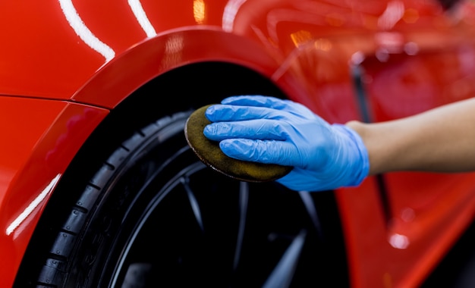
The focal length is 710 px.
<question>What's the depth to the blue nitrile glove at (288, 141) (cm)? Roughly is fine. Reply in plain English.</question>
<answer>Seen from the camera, the blue nitrile glove at (288, 141) lies at a depth of 86 centimetres.</answer>
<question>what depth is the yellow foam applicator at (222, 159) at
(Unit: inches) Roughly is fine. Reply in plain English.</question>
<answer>The yellow foam applicator at (222, 159) appears at a camera distance of 31 inches.</answer>
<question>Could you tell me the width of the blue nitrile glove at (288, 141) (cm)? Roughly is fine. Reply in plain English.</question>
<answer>Edge to edge, the blue nitrile glove at (288, 141) spans 10 centimetres.</answer>
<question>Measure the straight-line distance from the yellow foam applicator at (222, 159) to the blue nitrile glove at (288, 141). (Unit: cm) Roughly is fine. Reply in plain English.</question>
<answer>As the crow flies, the yellow foam applicator at (222, 159) to the blue nitrile glove at (288, 141) is 10 centimetres.</answer>
